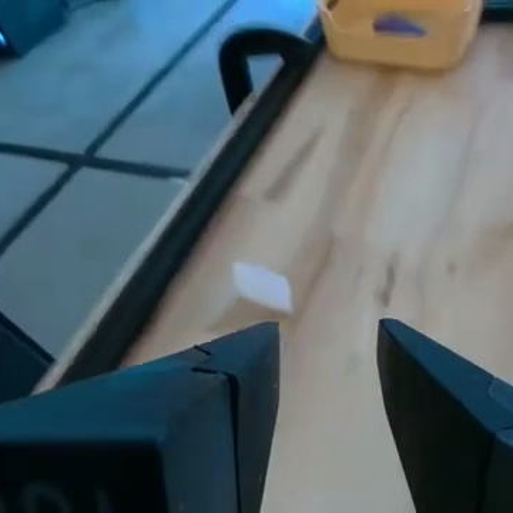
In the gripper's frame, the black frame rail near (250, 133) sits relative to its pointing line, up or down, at 2.2cm up.
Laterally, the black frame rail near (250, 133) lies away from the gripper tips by 4.2cm left.
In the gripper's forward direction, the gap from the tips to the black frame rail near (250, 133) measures 33.6cm.
